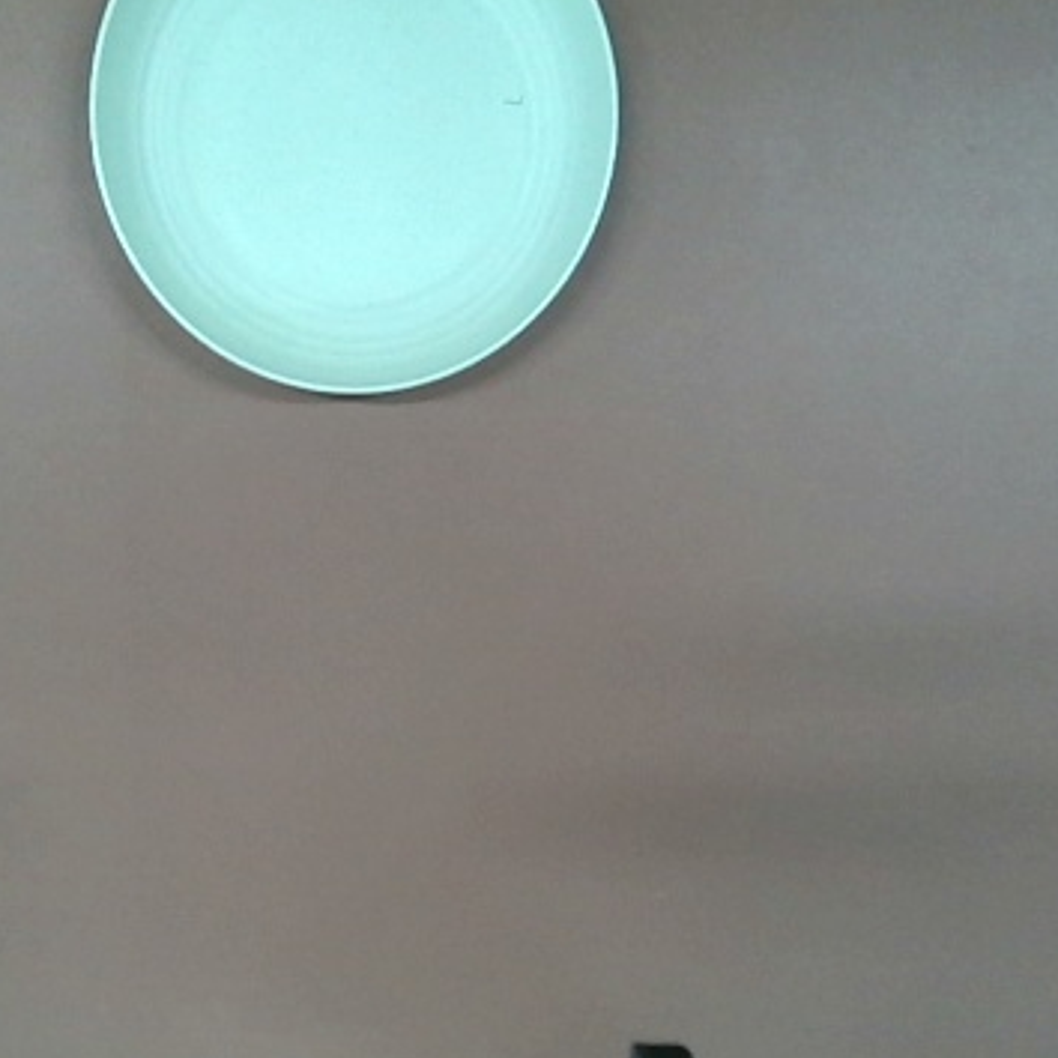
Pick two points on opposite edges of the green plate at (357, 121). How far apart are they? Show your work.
Actual span ≈ 22.3 cm
Edges: (94, 159), (611, 159)
Apparent span = 611 - 94 = 517 px
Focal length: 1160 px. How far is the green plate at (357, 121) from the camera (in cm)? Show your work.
Distance from the camera = focal length × actual span / apparent span = 1160 × 22.3 / 517 = 50.0 cm
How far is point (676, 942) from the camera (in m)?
0.584
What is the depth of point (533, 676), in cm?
55.8
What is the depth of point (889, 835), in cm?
57.0
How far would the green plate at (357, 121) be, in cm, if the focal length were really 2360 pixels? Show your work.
Distance from the camera = focal length × actual span / apparent span = 2360 × 22.3 / 517 = 101.8 cm
